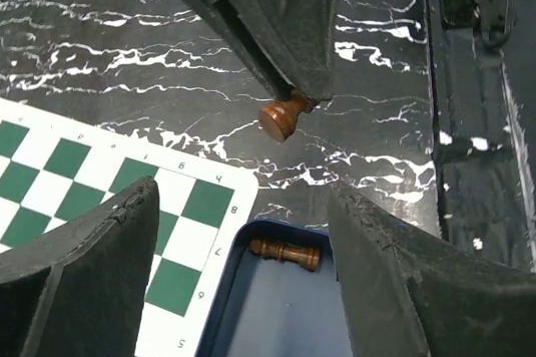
distance gripper fingertips→the small brown pawn near column 270, row 249?
=> Around 20.3 cm to the small brown pawn near column 270, row 249.
Distance, please: fingertips to the blue tray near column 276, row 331.
=> Close to 21.6 cm.
How far off is the board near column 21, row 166 from whoever took this picture?
=> Approximately 41.5 cm.
Tell me whether the board is left or right of the end effector.
=> For the board, it's left.
